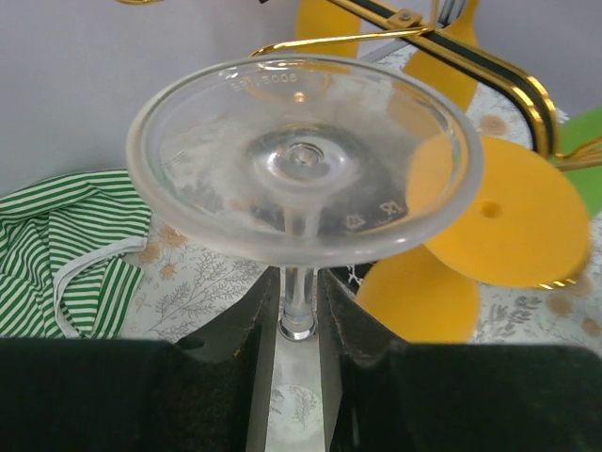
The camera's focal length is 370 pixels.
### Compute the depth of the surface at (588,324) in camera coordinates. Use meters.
Roughly 0.424 meters from the viewpoint.

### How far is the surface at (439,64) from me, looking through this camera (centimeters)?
33.3 centimeters.

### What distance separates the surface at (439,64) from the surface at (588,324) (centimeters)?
~34.8 centimeters

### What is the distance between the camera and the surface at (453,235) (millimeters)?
143 millimeters from the camera.

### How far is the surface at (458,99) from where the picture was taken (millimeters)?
That's 351 millimeters.

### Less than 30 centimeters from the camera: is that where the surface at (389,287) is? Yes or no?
yes

